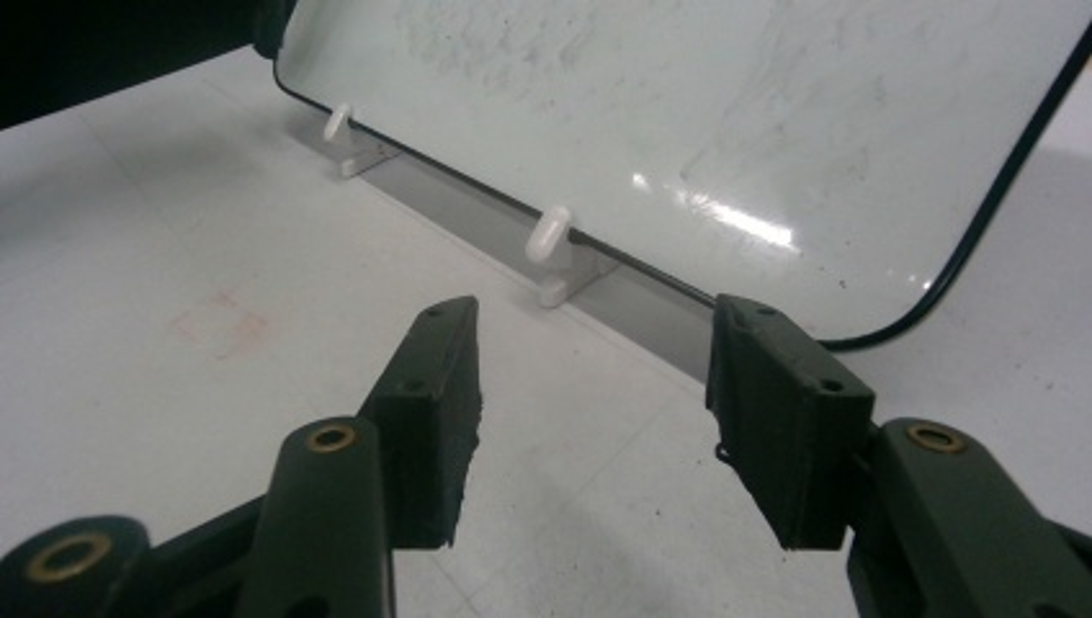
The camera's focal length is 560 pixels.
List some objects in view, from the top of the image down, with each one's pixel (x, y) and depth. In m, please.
1. white plastic stand: [369, 150], 0.320 m
2. white plastic stand: [570, 266], 0.216 m

